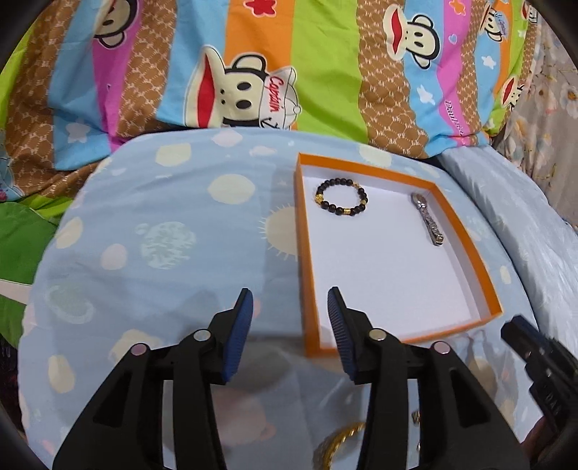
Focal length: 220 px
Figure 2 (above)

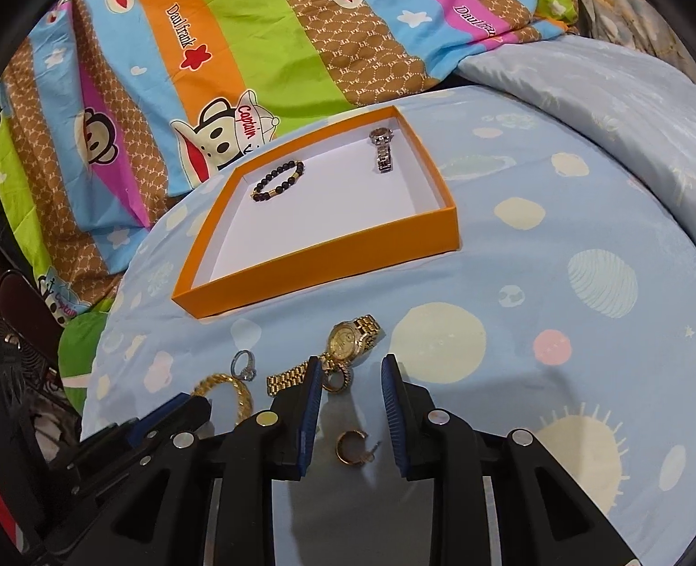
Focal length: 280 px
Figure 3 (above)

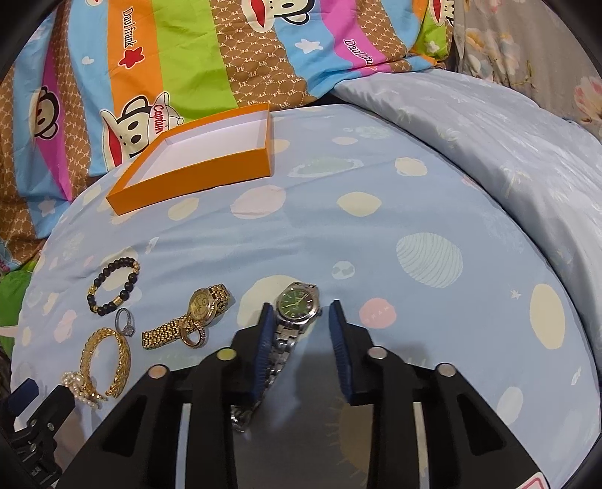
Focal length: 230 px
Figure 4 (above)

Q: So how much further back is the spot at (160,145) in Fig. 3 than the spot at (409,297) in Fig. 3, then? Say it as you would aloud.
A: three hundred two millimetres
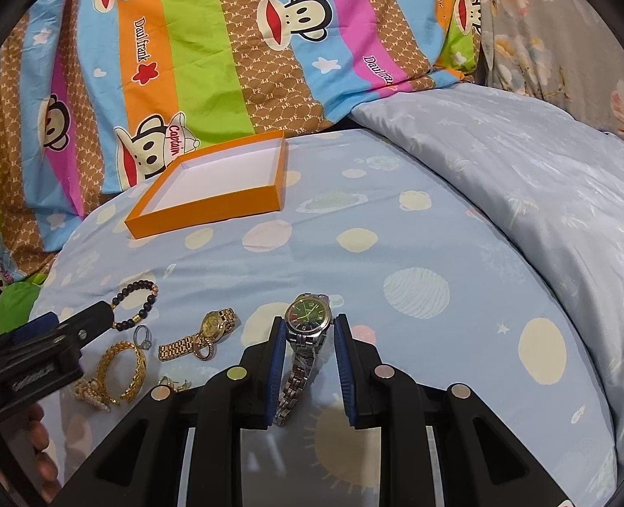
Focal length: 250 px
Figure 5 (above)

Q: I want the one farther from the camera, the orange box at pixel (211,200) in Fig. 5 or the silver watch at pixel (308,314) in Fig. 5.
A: the orange box
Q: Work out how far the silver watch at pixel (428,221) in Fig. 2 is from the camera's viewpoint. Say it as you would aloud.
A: two hundred forty-three millimetres
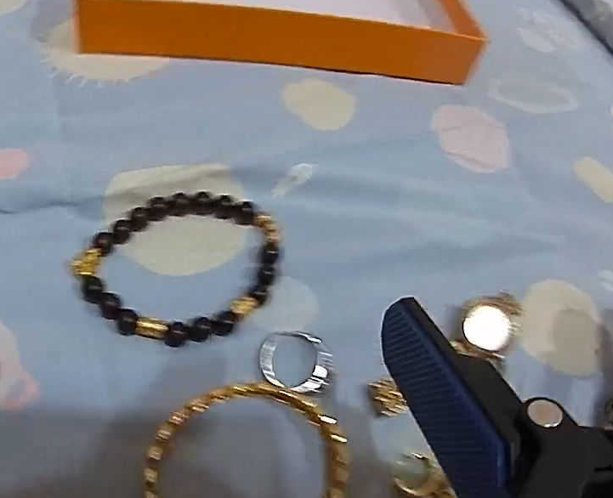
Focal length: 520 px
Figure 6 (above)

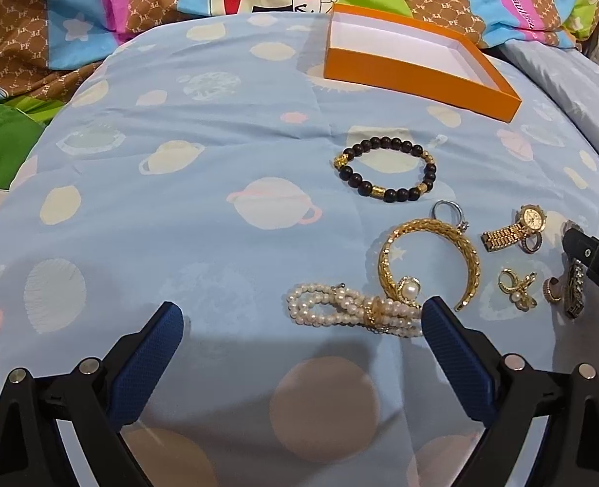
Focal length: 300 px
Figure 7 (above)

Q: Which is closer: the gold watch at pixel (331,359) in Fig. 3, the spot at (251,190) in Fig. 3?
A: the gold watch at pixel (331,359) in Fig. 3
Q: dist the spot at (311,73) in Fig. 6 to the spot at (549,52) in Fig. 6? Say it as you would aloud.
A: one hundred ninety-nine millimetres
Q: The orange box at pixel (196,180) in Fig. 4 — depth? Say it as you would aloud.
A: two hundred thirteen millimetres
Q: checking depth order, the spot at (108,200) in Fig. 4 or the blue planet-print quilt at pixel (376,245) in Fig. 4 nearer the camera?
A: the blue planet-print quilt at pixel (376,245) in Fig. 4
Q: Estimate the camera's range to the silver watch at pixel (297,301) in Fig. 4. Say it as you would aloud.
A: one hundred twenty-six millimetres
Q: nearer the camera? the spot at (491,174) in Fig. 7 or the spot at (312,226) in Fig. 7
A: the spot at (312,226) in Fig. 7
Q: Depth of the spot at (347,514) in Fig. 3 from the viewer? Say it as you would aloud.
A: ninety-three millimetres
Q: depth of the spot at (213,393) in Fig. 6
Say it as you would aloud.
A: one hundred fifty-five millimetres
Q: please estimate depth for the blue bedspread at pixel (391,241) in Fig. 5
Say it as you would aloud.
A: two hundred eleven millimetres
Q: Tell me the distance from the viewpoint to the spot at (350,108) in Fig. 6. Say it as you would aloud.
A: two hundred thirty-eight millimetres
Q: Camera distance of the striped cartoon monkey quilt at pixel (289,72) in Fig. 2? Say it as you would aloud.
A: three hundred thirty-three millimetres
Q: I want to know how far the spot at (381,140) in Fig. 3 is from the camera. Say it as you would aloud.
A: two hundred sixty-five millimetres
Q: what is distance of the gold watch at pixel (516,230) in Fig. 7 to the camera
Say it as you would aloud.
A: one hundred sixty-four millimetres
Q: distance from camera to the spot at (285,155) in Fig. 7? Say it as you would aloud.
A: one hundred eighty-six millimetres
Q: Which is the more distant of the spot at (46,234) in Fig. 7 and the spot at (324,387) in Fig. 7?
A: the spot at (46,234) in Fig. 7
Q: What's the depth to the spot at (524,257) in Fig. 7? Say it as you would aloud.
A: one hundred fifty-five millimetres
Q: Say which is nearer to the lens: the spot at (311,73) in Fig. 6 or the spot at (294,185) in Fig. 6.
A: the spot at (294,185) in Fig. 6
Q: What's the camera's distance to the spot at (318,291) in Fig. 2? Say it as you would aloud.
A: one hundred sixty-eight millimetres
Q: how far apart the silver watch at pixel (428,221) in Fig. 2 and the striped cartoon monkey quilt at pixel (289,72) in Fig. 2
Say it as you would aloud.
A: three hundred forty-five millimetres
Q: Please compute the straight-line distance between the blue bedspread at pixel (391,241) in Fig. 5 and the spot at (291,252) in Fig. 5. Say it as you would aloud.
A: eighty-seven millimetres
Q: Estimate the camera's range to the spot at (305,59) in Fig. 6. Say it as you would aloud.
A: two hundred forty millimetres
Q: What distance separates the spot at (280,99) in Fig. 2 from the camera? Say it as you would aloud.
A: three hundred sixty-three millimetres
